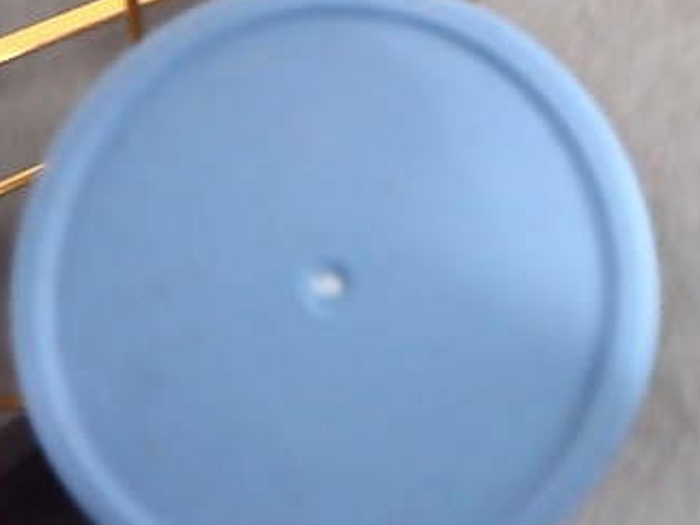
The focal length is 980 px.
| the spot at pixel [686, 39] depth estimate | 10.3in |
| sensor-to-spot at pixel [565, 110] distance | 3.3in |
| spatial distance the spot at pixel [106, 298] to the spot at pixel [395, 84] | 1.2in |
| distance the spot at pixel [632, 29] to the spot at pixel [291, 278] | 8.2in |
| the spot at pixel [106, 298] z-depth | 3.3in |
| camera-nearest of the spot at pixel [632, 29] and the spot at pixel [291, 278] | the spot at pixel [291, 278] |
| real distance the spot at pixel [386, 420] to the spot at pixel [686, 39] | 8.4in |
